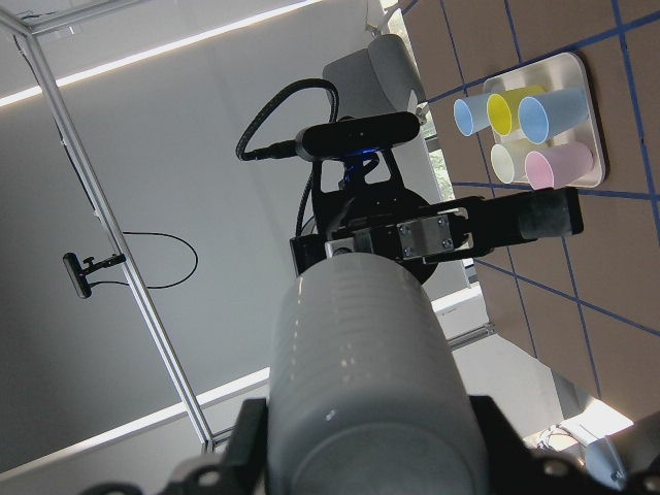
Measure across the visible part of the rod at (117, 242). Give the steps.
Real span ≈ 118.8 cm
Endpoints: (26, 36), (207, 443)
Span in pixels = √((207 - 26)² + (443 - 36)²) = 445 px
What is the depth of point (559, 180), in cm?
76.3
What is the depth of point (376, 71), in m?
2.174
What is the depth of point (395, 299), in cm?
16.5
